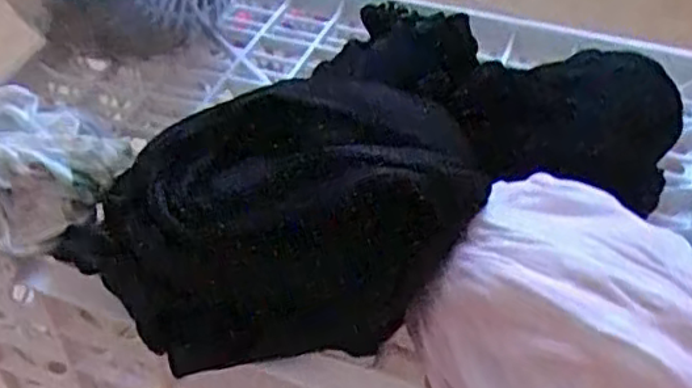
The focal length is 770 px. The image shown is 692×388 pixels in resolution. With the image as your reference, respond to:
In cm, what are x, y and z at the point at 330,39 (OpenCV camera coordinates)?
(-1.2, -11.0, 55.9)

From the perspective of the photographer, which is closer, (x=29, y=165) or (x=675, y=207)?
(x=29, y=165)

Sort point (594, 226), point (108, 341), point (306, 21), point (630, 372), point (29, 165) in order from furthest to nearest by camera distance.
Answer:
point (306, 21), point (108, 341), point (29, 165), point (594, 226), point (630, 372)

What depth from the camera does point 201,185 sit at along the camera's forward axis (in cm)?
37.9

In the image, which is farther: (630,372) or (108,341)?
(108,341)

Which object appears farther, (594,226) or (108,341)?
(108,341)

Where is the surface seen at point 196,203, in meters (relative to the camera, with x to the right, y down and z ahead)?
(-0.075, 0.005, 0.381)

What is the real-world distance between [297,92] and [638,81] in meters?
0.196

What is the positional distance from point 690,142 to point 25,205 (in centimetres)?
39.8

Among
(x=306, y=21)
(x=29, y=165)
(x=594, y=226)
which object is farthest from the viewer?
(x=306, y=21)

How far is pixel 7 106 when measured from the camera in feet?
1.308

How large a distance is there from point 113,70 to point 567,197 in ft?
1.098

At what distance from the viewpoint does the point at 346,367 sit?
360 mm

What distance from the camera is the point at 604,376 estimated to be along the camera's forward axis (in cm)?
30.7

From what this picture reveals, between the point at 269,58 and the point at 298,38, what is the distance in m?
0.028

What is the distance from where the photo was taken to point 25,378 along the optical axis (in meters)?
0.543

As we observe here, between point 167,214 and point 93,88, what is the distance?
0.183m

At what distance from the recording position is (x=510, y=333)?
0.319 m

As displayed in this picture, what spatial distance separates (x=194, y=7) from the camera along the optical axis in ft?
1.712

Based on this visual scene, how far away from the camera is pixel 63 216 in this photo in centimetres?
40.8

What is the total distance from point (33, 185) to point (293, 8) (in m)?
0.257

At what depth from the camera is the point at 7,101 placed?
401mm

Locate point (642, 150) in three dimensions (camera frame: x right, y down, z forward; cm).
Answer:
(16.7, -2.4, 45.2)
